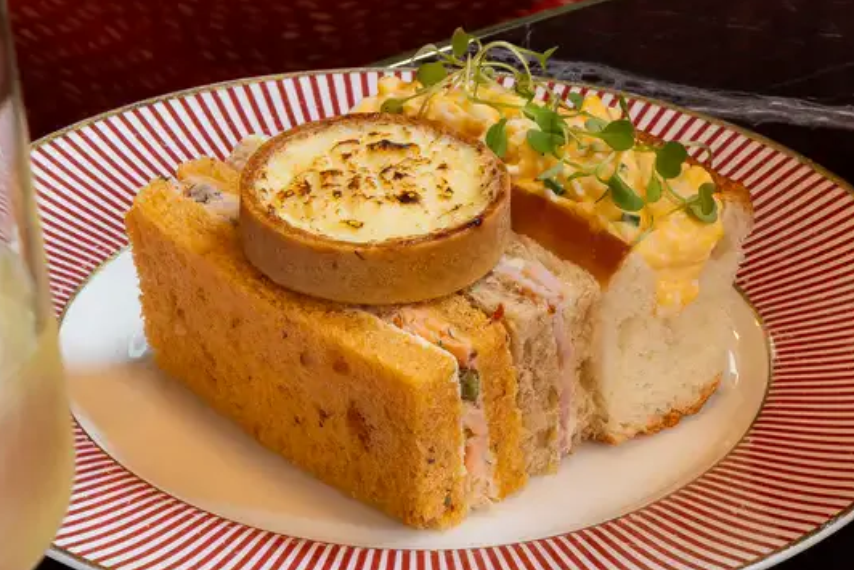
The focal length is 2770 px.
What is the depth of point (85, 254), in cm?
70.6
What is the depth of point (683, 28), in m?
0.760
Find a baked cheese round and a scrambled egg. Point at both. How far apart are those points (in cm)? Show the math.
Baked cheese round: at (373, 209), depth: about 63.2 cm
Scrambled egg: at (588, 195), depth: about 64.4 cm
Difference in the image plane: about 5.1 cm
Depth difference = 64.4 - 63.2 = 1.2 cm
Distance = sqrt(difference in the image plane^2 + depth difference^2) = sqrt(5.1^2 + 1.2^2) = 5.2 cm
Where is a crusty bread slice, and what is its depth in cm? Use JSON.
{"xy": [300, 368], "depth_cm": 62.8}
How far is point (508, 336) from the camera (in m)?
0.625
